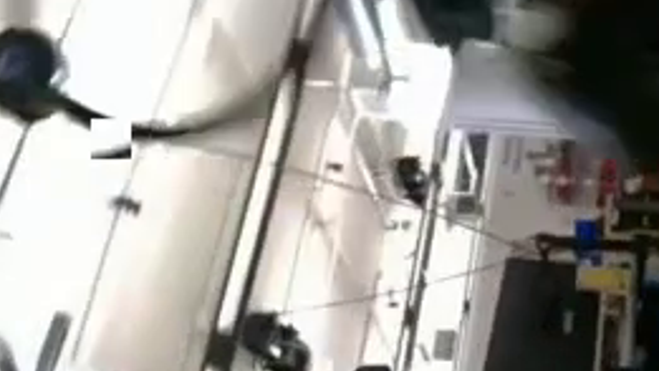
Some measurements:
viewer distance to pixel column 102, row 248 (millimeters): 3420
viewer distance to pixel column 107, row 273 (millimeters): 3420
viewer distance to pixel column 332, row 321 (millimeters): 4791
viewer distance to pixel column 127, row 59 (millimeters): 3485
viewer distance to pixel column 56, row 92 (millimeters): 2706
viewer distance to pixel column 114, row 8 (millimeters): 3403
